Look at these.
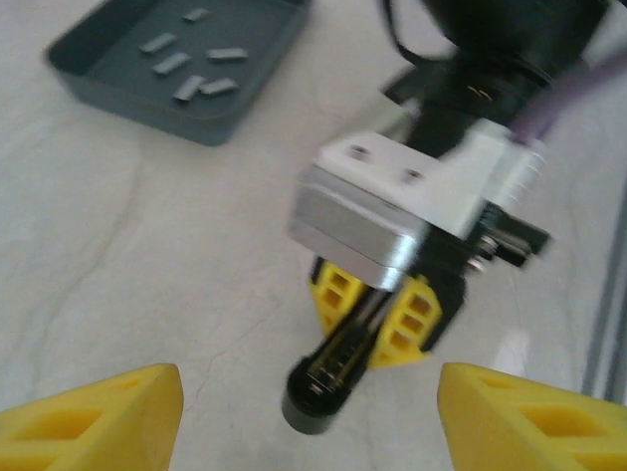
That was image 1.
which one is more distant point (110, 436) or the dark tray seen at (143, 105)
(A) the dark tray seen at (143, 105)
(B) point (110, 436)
(A) the dark tray seen at (143, 105)
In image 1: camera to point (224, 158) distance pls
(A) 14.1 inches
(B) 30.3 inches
(A) 14.1 inches
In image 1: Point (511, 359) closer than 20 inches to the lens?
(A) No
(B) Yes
(B) Yes
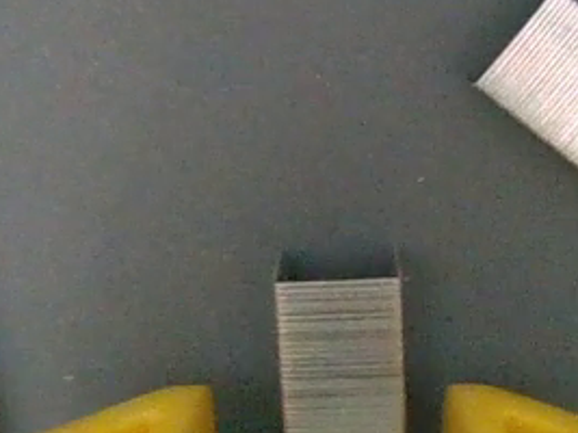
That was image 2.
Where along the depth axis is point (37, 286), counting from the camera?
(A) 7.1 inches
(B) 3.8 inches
(B) 3.8 inches
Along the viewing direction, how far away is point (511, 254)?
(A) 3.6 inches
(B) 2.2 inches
(A) 3.6 inches
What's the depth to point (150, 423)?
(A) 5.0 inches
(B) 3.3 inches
(B) 3.3 inches
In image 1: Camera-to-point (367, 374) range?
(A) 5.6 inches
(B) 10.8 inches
(B) 10.8 inches
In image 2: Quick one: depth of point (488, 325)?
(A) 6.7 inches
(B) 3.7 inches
(B) 3.7 inches
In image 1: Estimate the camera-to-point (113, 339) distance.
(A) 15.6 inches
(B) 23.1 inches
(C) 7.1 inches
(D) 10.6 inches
(D) 10.6 inches
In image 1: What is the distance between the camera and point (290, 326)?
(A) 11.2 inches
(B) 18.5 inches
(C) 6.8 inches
(A) 11.2 inches
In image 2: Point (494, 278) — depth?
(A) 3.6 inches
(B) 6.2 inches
(A) 3.6 inches
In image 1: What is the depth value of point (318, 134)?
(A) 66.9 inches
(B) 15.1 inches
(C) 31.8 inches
(B) 15.1 inches
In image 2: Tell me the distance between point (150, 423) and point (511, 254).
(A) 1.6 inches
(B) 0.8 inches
(A) 1.6 inches
